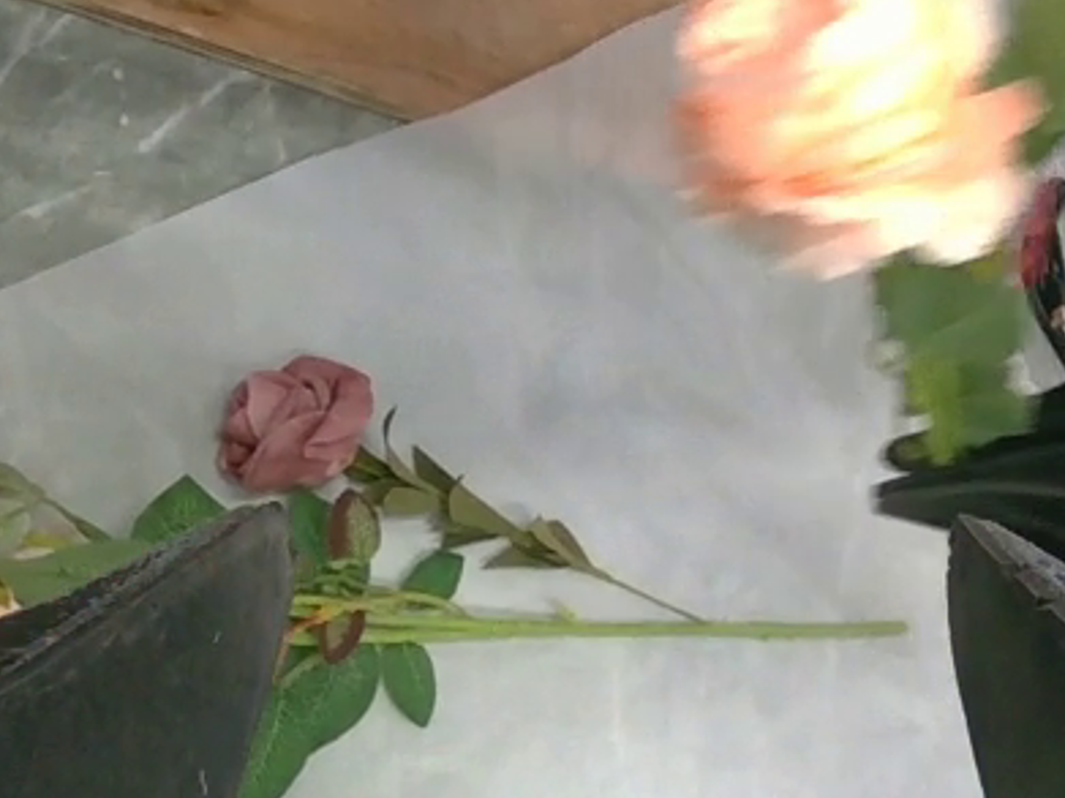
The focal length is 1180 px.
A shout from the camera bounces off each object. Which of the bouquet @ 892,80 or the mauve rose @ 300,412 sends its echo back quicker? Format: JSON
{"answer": "the bouquet"}
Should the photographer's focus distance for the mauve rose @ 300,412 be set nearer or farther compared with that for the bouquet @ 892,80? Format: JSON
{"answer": "farther"}
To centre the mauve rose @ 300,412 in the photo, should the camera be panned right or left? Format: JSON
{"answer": "left"}
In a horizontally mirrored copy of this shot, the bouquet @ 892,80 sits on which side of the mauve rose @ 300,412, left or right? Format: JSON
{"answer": "left"}
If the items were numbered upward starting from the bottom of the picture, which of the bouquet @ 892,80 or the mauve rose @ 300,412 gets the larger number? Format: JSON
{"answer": "the bouquet"}
